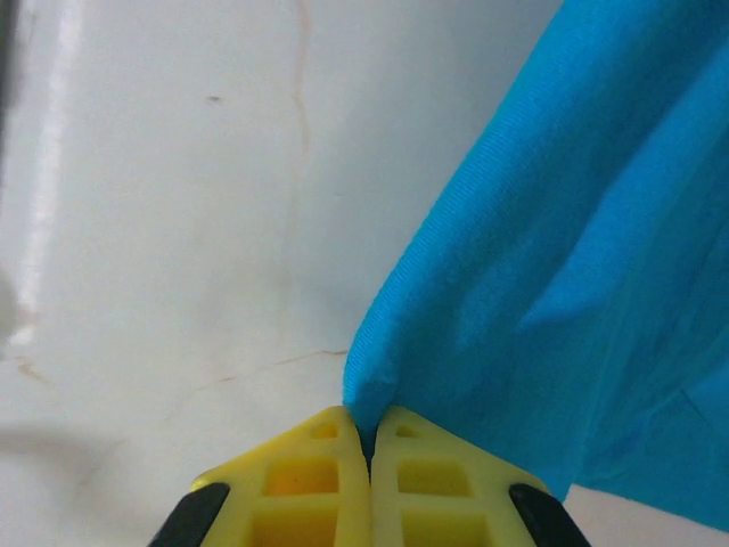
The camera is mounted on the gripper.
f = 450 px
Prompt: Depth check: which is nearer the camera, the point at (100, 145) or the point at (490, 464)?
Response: Closer: the point at (490, 464)

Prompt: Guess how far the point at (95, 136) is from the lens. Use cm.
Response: About 13.5cm.

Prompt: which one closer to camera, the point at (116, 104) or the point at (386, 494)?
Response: The point at (386, 494) is closest.

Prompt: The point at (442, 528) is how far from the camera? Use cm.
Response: Estimated at 6.0cm.

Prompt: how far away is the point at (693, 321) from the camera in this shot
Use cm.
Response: 19.6cm from the camera.

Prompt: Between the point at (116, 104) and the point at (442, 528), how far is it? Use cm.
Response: My estimate is 14.2cm.

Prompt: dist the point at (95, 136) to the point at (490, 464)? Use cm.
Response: Somewhere around 14.0cm.

